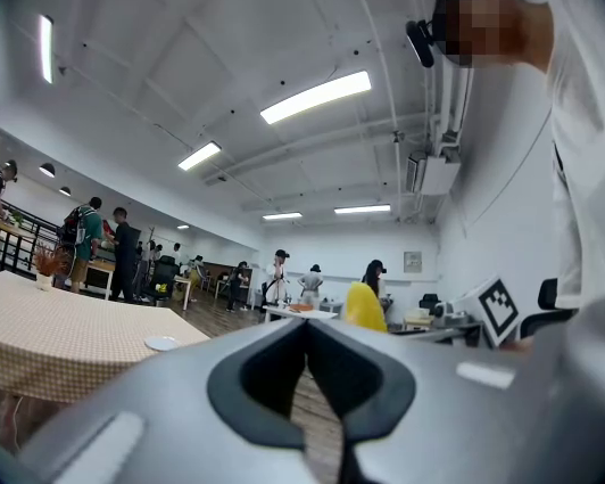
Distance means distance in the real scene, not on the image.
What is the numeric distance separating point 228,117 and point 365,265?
14.868 feet

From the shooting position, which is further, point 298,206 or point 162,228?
point 162,228

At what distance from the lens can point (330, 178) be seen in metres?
3.558

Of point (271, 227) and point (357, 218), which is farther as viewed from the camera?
point (271, 227)

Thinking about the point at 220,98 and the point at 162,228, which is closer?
the point at 220,98

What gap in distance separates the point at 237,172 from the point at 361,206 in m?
2.868

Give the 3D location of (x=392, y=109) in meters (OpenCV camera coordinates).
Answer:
(0.961, -1.377, 1.397)

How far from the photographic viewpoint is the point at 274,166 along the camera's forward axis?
10.601 ft

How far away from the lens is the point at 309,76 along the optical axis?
1692 mm

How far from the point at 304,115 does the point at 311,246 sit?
3590 millimetres

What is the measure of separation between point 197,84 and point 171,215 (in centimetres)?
292.6

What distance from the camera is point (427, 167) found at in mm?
1987

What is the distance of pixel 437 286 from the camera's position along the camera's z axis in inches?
138.15

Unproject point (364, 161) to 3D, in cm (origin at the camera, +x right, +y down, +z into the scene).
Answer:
(116.4, -150.1, 290.9)

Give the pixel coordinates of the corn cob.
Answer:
(365, 308)

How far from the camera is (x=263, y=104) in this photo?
7.063 ft

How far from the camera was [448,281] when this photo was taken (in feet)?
9.175

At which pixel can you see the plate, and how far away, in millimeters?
[162, 344], 552 millimeters

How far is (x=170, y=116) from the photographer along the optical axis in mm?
2278
